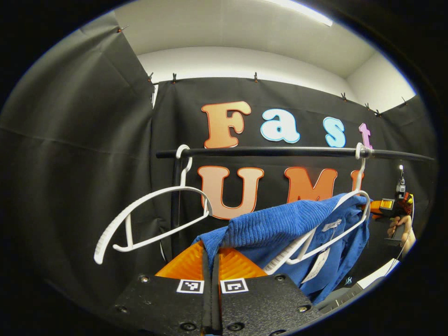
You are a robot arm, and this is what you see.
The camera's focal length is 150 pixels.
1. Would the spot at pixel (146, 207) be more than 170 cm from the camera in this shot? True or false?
False
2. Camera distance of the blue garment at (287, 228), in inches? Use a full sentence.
Measured from the camera, the blue garment at (287, 228) is 4.4 in away.
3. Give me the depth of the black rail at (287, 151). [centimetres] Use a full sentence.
The camera sees the black rail at (287, 151) at a depth of 25.6 cm.
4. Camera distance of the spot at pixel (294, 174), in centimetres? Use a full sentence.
From where the picture was taken, the spot at pixel (294, 174) is about 76.8 cm away.
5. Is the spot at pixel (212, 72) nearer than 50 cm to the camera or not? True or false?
False
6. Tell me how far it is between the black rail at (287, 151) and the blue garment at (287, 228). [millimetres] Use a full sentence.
A string stretched from the black rail at (287, 151) to the blue garment at (287, 228) would measure 182 mm.
